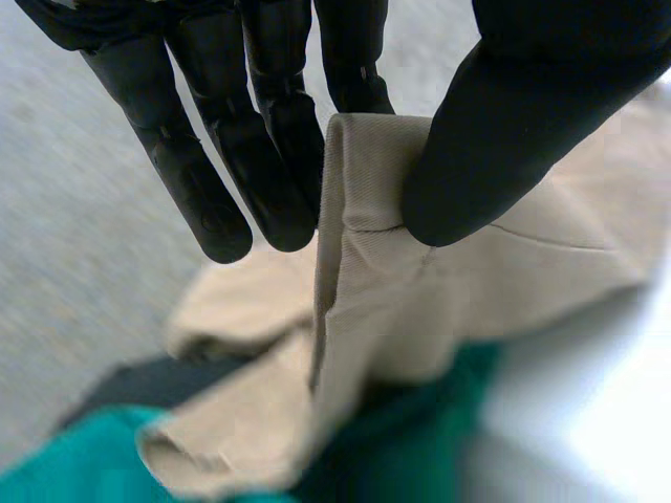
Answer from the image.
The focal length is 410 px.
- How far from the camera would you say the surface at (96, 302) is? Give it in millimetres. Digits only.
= 546
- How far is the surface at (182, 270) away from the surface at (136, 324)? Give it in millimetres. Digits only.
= 95
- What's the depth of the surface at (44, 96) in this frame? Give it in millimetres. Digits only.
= 520
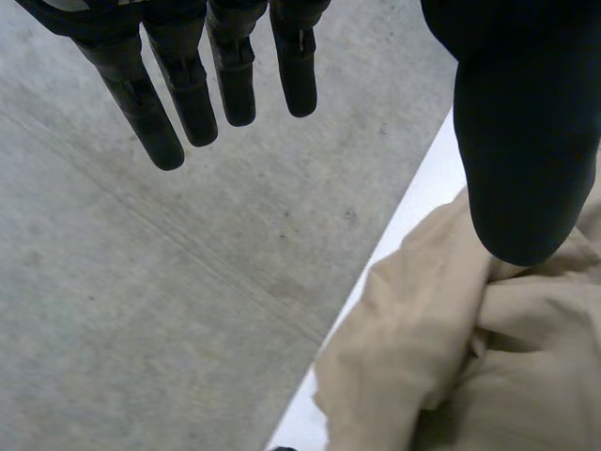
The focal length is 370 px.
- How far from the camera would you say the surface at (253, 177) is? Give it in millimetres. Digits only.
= 608
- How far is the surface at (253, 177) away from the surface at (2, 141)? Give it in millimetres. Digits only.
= 340
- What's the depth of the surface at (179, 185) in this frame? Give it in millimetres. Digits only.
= 556
